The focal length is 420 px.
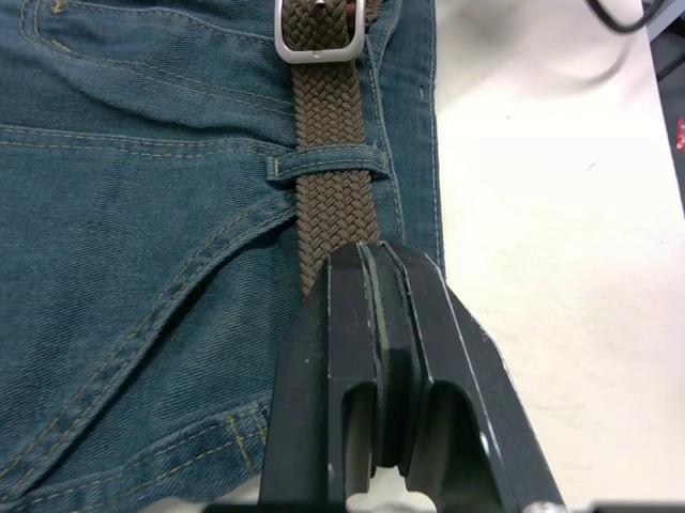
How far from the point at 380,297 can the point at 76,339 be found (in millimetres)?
113

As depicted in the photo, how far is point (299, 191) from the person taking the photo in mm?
148

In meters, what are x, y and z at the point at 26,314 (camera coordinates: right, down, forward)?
(-0.104, 0.020, 0.138)

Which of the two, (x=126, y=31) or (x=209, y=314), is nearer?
(x=209, y=314)

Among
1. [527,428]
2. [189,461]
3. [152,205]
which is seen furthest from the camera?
[152,205]

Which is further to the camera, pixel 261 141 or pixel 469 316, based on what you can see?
pixel 261 141

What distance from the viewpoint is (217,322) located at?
134 mm

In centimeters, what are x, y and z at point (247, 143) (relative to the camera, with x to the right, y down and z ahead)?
(-3.7, -4.4, 16.8)

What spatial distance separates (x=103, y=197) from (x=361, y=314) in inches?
5.38

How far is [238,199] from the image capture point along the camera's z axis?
0.506 ft

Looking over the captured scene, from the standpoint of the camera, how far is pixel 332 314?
0.065 metres

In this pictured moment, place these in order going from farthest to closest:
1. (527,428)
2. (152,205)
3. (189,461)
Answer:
(152,205), (189,461), (527,428)

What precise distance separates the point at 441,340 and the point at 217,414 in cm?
8.2

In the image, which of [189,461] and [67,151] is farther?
[67,151]

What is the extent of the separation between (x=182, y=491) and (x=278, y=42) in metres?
0.160

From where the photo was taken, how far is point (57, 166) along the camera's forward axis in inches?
6.51

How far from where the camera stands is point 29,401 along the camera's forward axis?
0.124m

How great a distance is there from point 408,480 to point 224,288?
9.1 cm

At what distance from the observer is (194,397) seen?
0.122 metres

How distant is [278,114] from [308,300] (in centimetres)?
12.8

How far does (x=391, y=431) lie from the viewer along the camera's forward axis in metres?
0.064

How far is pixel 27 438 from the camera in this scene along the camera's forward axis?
0.390 feet

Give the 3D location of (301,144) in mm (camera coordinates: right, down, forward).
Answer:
(-15, -42, 160)
